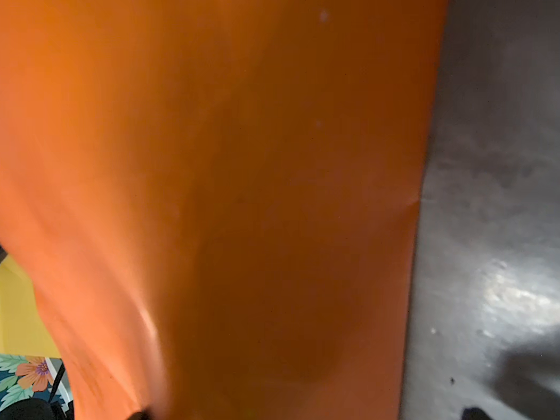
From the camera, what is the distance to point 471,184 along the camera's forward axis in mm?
84

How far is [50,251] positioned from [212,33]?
0.06 metres

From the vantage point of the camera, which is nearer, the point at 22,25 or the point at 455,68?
the point at 22,25

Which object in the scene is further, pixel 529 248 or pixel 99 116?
pixel 529 248

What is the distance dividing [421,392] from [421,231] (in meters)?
0.06

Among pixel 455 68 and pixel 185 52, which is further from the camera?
pixel 455 68

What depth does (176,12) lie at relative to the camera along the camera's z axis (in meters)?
0.05

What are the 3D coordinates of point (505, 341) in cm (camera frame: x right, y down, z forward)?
(5.9, 3.2, 8.9)

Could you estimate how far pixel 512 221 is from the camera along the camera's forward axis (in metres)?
0.08

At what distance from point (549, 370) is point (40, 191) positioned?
119 mm

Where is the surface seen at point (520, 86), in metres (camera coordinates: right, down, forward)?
(0.050, -0.024, 0.072)

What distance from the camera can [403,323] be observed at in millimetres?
110

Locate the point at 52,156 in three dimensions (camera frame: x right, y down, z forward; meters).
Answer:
(-0.038, -0.008, 0.064)

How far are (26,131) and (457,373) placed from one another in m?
0.12

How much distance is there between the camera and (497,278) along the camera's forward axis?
3.38 inches

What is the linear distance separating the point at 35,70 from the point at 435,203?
89mm

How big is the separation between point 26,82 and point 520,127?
9.3cm

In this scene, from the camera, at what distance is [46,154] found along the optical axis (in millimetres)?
64

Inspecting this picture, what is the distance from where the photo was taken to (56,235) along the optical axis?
0.07 m

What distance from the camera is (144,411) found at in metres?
0.09

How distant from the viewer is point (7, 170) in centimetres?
7.4
